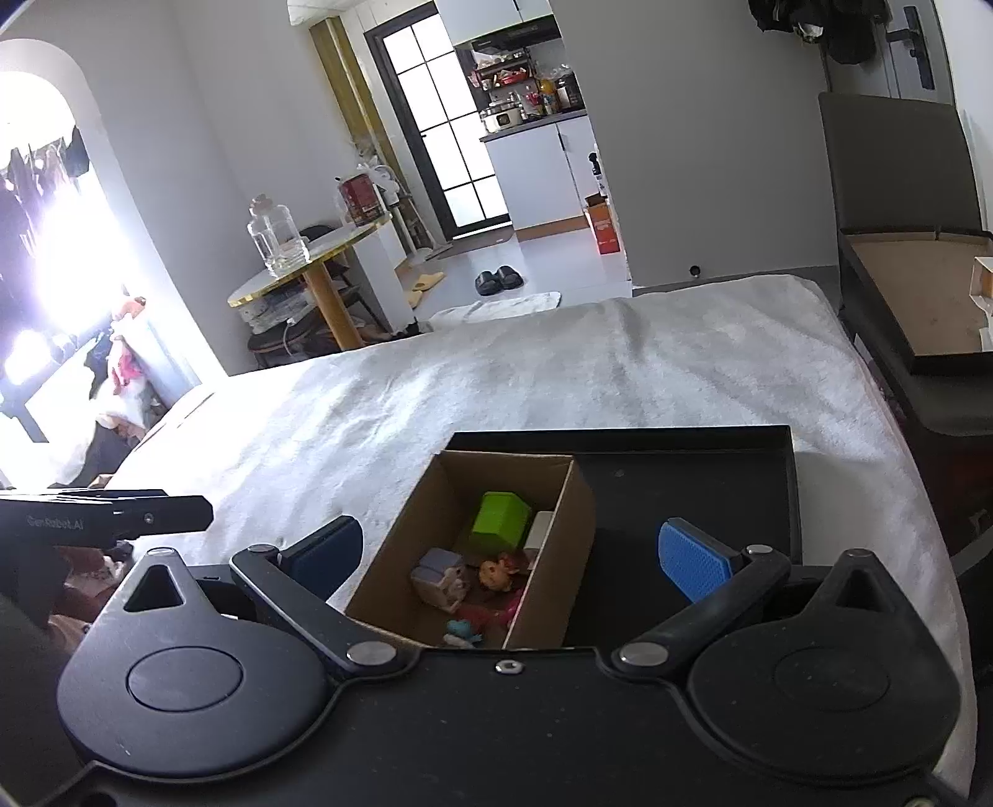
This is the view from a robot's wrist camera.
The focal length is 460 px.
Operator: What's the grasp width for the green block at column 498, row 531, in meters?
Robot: Roughly 0.047 m.
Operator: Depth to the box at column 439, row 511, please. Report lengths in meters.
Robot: Roughly 0.447 m.
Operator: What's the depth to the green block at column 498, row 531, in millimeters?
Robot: Roughly 403 mm.
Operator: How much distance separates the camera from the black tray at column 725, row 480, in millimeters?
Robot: Roughly 418 mm.
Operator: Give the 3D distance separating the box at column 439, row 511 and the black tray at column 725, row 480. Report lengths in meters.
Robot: Roughly 0.285 m.
